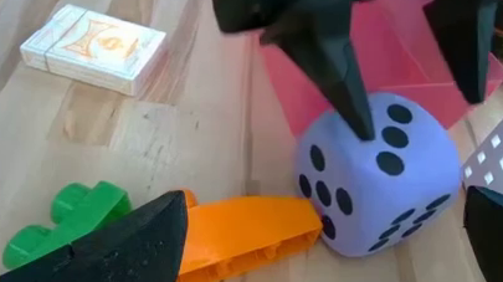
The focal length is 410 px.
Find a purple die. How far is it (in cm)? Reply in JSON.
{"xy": [380, 184], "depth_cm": 22.3}
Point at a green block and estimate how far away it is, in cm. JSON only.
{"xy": [85, 208], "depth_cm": 22.6}
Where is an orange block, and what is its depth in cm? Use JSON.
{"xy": [247, 230], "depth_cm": 23.9}
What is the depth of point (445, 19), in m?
0.25
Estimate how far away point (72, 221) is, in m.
0.22
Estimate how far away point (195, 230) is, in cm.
23.2
